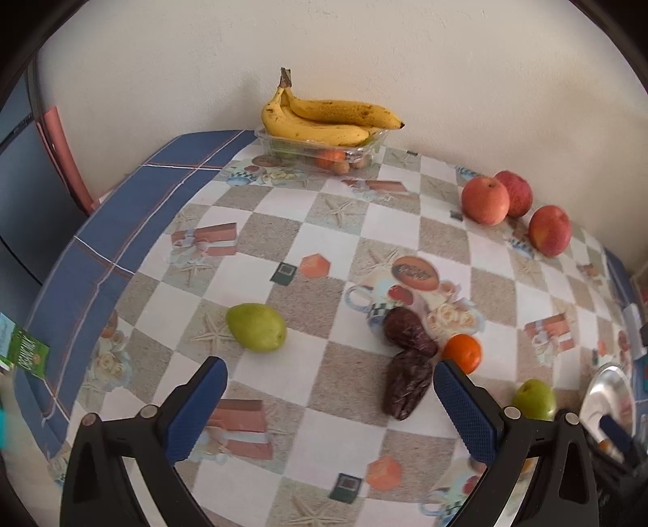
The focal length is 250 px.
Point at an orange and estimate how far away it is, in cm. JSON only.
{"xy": [462, 348], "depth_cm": 17.2}
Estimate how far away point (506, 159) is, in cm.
31.7
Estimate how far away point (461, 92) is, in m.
0.262
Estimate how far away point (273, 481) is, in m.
0.139
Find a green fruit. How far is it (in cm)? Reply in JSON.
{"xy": [257, 326], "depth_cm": 17.4}
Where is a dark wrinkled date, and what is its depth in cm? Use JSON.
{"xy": [410, 368], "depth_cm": 16.1}
